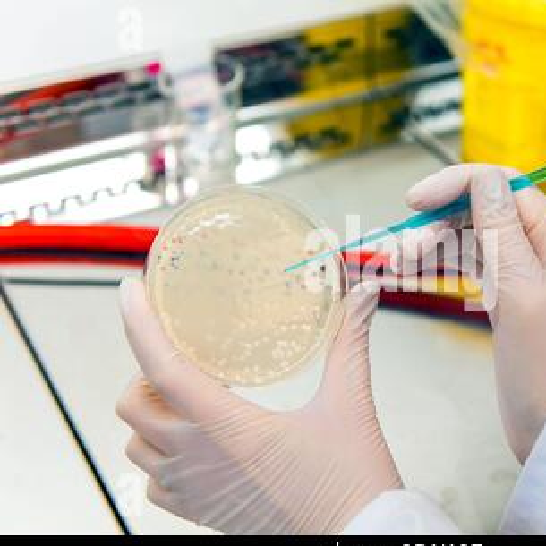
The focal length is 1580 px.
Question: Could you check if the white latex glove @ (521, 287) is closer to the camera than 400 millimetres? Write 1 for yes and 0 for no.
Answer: 0

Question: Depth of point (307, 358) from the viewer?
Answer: 661 millimetres

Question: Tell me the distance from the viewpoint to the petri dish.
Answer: 660 millimetres

